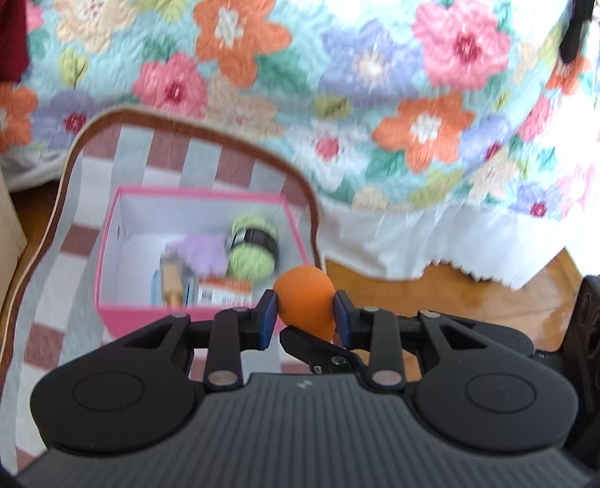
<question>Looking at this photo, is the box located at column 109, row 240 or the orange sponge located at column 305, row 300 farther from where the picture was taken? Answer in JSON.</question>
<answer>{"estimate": "box"}</answer>
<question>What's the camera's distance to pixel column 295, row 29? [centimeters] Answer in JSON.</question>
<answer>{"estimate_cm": 29.7}</answer>
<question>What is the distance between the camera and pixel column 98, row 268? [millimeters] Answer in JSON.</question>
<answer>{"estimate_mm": 269}</answer>
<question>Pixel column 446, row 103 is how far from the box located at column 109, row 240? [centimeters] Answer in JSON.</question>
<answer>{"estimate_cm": 55.2}</answer>
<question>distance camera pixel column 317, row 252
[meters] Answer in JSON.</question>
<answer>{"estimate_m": 0.588}</answer>
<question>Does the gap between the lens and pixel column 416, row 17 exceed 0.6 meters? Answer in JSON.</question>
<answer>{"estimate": false}</answer>
